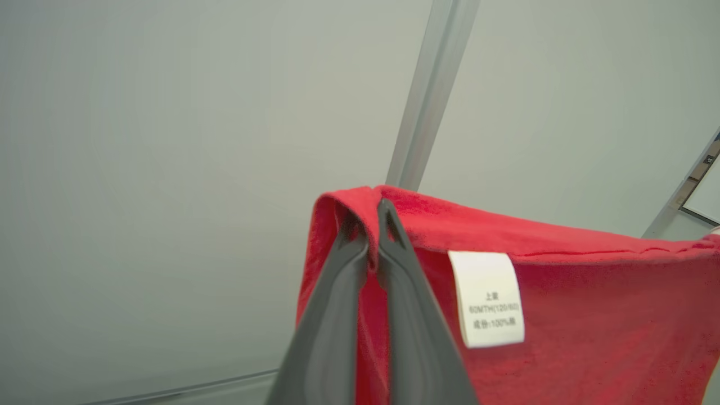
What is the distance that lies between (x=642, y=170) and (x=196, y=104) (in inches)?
39.33

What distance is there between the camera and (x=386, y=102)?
0.407m

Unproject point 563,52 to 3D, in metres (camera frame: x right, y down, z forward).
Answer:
(0.354, -0.245, 0.461)

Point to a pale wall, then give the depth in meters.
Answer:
[169, 141], 0.341 meters

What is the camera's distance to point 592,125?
558 millimetres

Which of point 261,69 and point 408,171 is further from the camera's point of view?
point 408,171

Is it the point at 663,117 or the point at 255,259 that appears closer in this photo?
the point at 255,259

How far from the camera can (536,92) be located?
484mm

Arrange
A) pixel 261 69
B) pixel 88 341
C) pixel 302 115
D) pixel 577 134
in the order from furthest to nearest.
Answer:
pixel 577 134 > pixel 88 341 > pixel 302 115 > pixel 261 69

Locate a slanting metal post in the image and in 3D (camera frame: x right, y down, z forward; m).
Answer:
[433,84], at (0.114, -0.168, 0.421)

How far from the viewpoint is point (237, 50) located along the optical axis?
12.56 inches

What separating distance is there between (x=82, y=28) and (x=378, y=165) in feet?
1.275

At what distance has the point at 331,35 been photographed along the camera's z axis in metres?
0.342

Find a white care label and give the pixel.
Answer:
(489, 298)

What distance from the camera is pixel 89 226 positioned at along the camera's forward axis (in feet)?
1.173

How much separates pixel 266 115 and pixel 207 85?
0.076 metres

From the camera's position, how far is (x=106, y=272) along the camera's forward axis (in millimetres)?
394

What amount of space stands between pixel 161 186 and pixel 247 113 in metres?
0.154

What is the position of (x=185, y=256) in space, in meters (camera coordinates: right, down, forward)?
(-0.270, 0.099, 0.422)

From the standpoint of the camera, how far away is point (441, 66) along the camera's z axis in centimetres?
41.2
